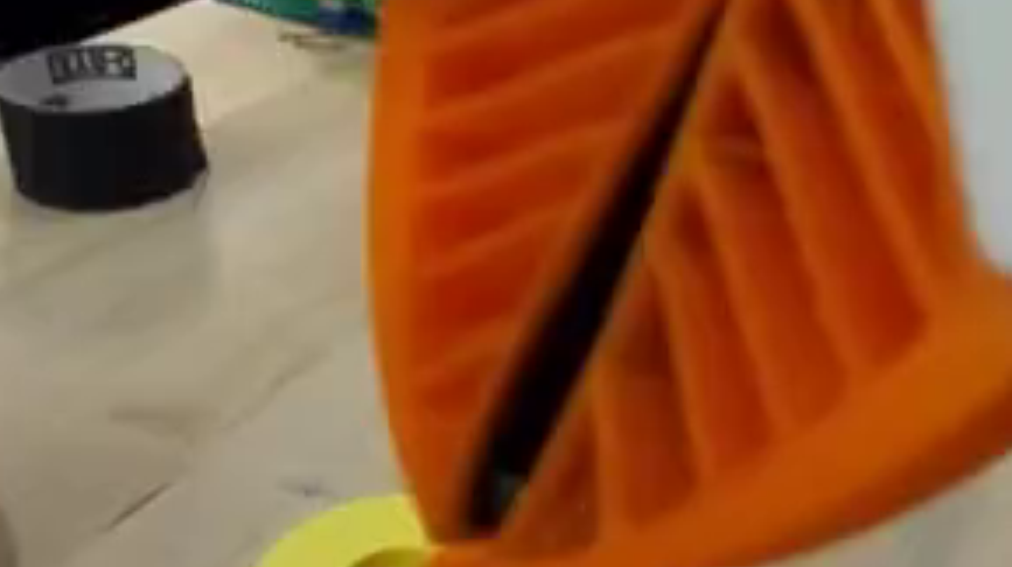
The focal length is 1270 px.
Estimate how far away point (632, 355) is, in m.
0.13
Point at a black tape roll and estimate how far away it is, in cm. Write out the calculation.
Position in the image: (96, 99)
Opposite edges: (8, 145), (193, 106)
Span in pixels = √((193 - 8)² + (145 - 106)²) = 189 px
Physical span ≈ 8.1 cm
Depth = focal length · physical span / span in pixels = 1270 · 8.1 / 189 = 54.4 cm
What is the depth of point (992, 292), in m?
0.10
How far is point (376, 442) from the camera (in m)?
0.46
